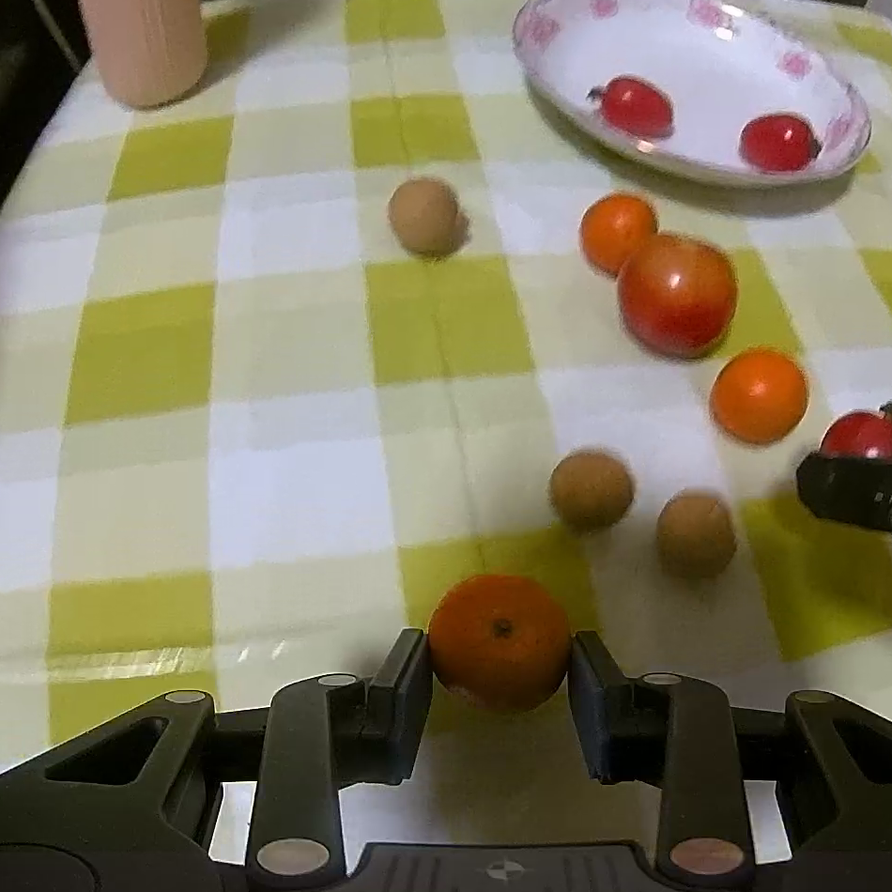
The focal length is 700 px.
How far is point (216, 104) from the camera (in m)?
0.286
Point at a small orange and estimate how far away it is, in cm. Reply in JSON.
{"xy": [759, 397], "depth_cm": 21.9}
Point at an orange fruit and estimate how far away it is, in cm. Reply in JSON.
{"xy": [498, 634], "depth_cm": 14.2}
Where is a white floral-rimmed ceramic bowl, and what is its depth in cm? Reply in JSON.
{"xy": [728, 66], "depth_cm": 32.9}
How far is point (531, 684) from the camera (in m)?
0.141
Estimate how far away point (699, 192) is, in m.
0.292
